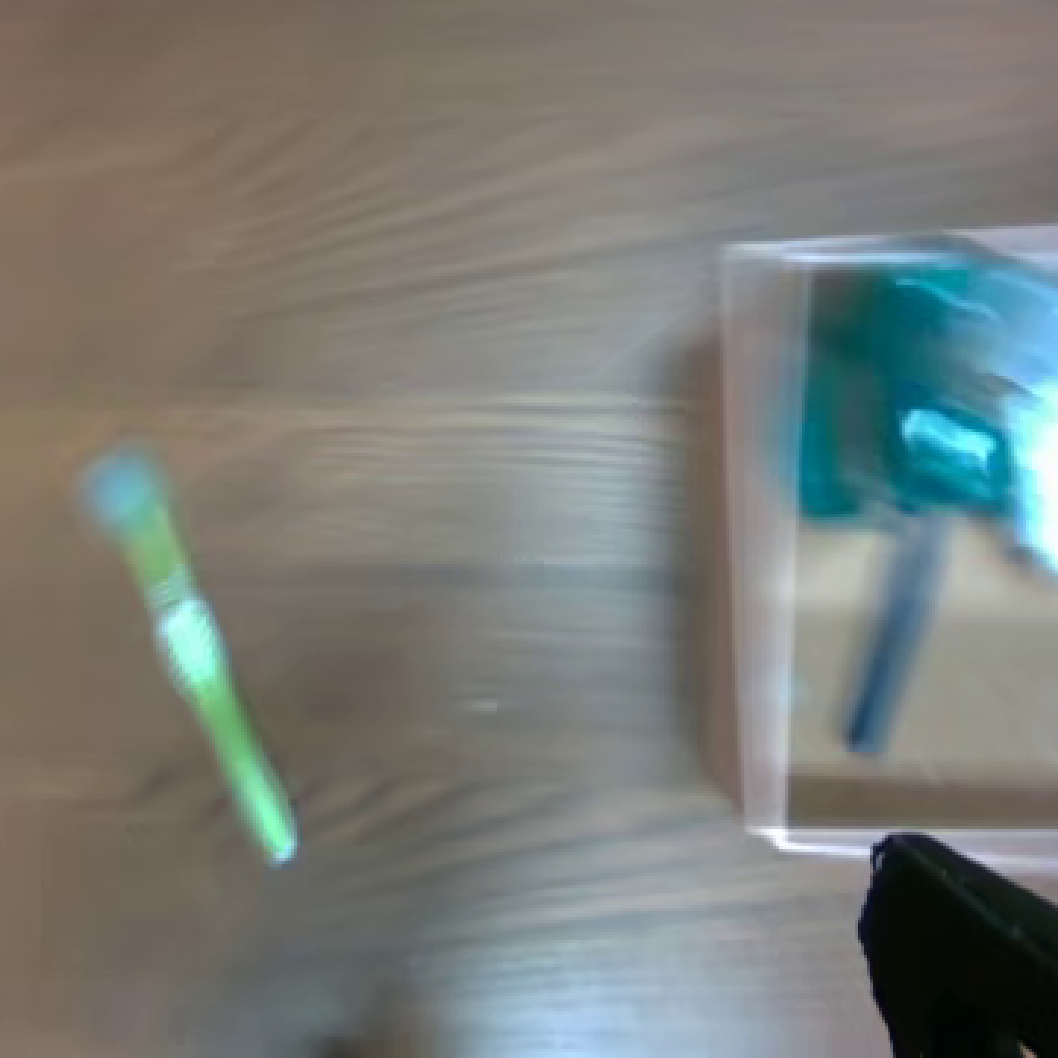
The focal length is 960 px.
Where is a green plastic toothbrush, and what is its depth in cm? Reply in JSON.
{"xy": [124, 486], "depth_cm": 42.9}
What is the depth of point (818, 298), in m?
0.39
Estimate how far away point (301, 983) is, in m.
0.40
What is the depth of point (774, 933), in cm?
38.5
